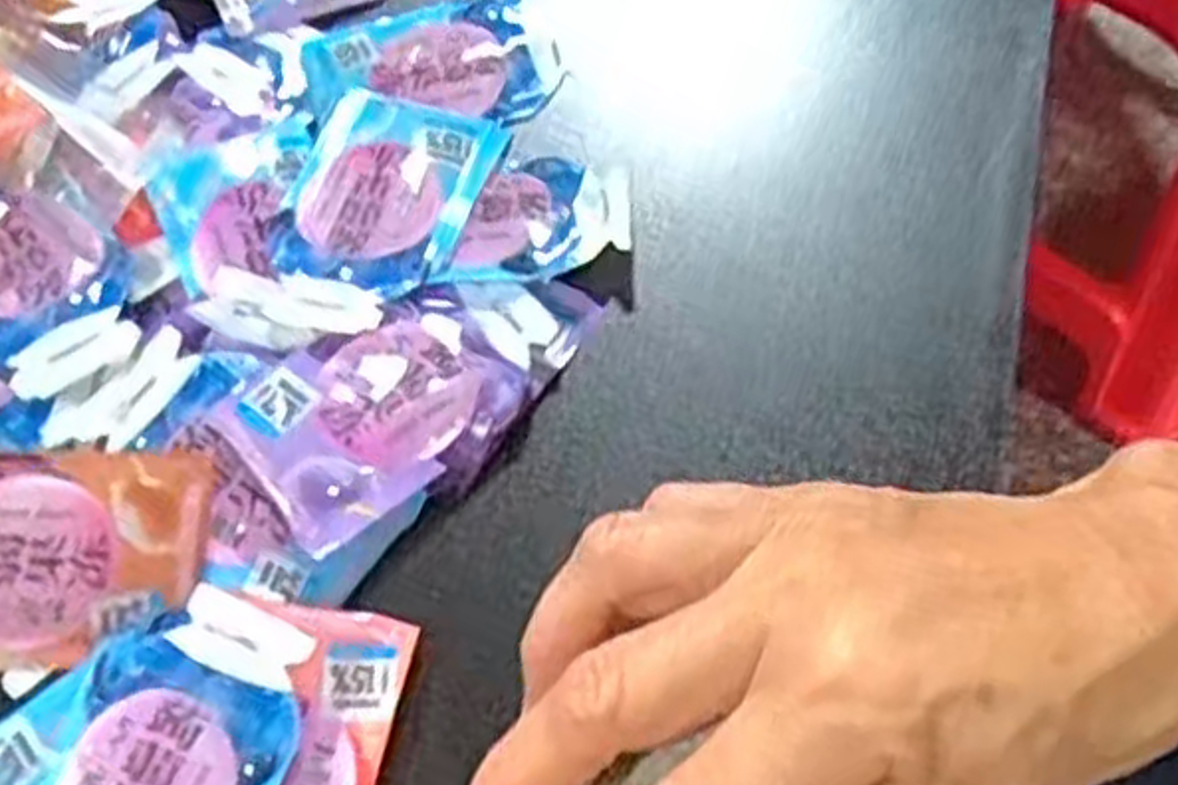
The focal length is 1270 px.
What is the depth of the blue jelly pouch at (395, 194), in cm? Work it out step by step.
Edge pixels: (421, 105), (365, 289)
Real size ≈ 5.0 cm
Apparent size = √((421 - 365)² + (289 - 105)²) = 192 px
Distance = focal length × real size / apparent size = 1270 × 5.0 / 192 = 33.1 cm
